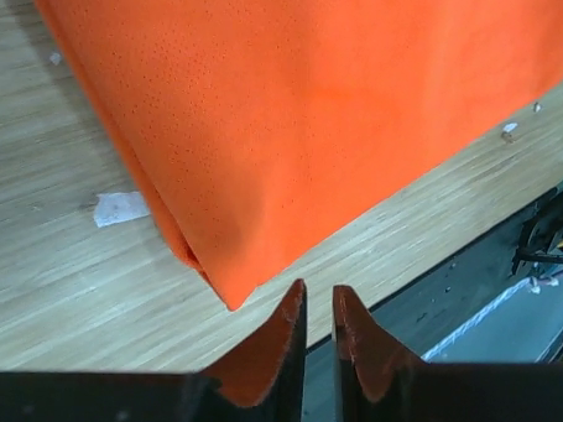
- Gust hitting the small white scrap at (115, 208) on its outward-facing side: would it move right or left in the photo?
- Right
- From which side should air be blown at the small white scrap at (115, 208) to move it toward the photo's middle, right or left?
- Left
